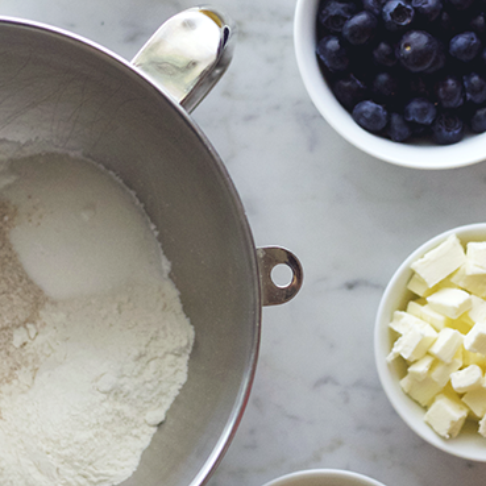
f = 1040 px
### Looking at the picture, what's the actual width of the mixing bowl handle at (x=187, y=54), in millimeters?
I'd estimate 34 millimetres.

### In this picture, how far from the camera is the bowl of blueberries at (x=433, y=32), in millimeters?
The depth is 486 millimetres.

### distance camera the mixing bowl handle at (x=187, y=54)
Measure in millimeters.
Close to 450 millimetres.

